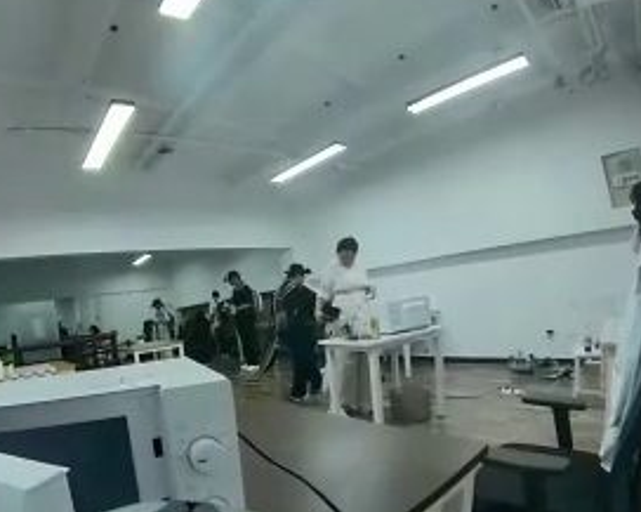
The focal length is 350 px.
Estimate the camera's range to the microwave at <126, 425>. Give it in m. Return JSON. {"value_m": 0.34}
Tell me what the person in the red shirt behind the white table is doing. The person behind the white table is wearing white, not red, and seems to be standing with their hands near their waist.
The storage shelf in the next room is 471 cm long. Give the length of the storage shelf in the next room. The storage shelf in the next room is 471 cm long.
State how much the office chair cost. Can't tell from the photo.
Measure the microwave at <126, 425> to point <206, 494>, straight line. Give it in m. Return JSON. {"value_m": 0.13}
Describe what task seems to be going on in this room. People seem to be standing and working around tables with equipment on them, but the exact task isn't clear.
